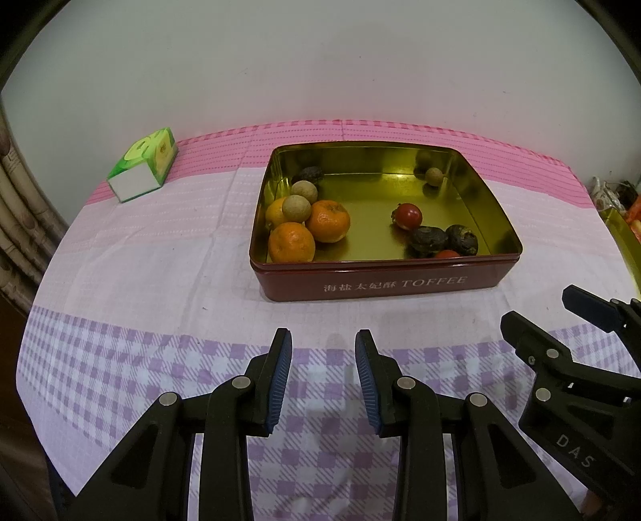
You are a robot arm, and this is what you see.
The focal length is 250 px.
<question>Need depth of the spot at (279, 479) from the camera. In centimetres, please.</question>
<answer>about 12.7 centimetres</answer>
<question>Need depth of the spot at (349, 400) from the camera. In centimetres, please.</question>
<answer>about 16.0 centimetres</answer>
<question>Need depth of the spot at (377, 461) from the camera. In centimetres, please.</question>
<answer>about 13.2 centimetres</answer>
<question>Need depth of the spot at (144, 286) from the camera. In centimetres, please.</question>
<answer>about 22.1 centimetres</answer>
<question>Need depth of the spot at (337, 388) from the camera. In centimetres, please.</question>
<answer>about 16.5 centimetres</answer>
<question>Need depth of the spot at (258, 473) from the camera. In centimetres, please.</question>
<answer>about 12.8 centimetres</answer>
